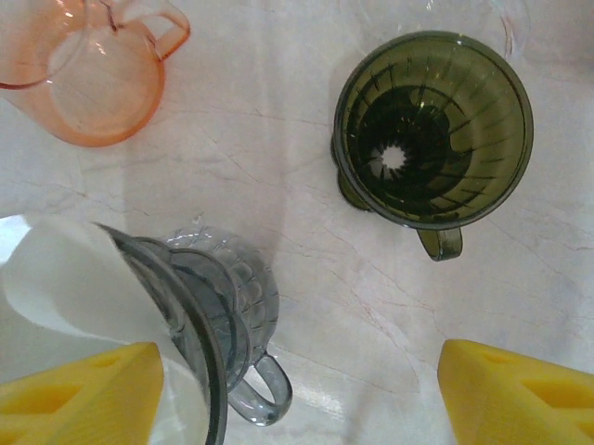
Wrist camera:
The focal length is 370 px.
Say which is more distant from the camera: the spot at pixel (432, 356) or the spot at pixel (497, 185).
spot at pixel (432, 356)

is the spot at pixel (156, 425) further away than 0.3 m from cam
Yes or no?
no

Range to the spot at pixel (53, 289) in meters?
0.103

What's the range from the camera to the spot at pixel (131, 351) in meters?
0.084

Tell me the distance from the camera to the spot at pixel (370, 408). In meters, please.
0.275

What distance separates the spot at pixel (208, 296) from the camera in meters?
0.173

If I drew a straight line from the spot at pixel (53, 289) to the spot at pixel (432, 356), how long would it be in meters?
0.257

